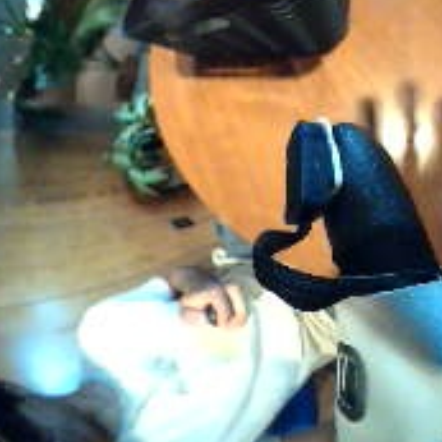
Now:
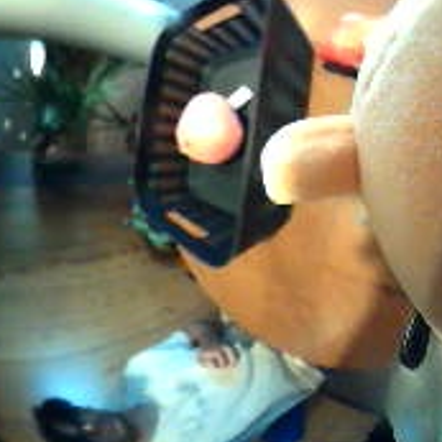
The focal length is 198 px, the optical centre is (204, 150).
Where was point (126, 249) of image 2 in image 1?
[104, 191]
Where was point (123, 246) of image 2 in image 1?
[101, 188]
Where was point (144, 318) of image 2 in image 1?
[118, 264]
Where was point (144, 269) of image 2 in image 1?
[122, 212]
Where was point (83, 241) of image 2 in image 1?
[58, 180]
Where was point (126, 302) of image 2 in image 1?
[98, 245]
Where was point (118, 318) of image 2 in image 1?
[87, 262]
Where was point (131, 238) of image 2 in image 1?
[110, 181]
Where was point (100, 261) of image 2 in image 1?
[75, 201]
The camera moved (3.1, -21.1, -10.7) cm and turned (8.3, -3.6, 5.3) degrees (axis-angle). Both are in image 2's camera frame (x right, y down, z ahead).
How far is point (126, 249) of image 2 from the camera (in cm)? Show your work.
Same point in image 1: (104, 191)
Lens distortion: too large to triangulate
Estimated depth: about 117.6 cm
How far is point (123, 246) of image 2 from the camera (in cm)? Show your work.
Same point in image 1: (101, 188)
Lens distortion: too large to triangulate
Estimated depth: about 120.2 cm
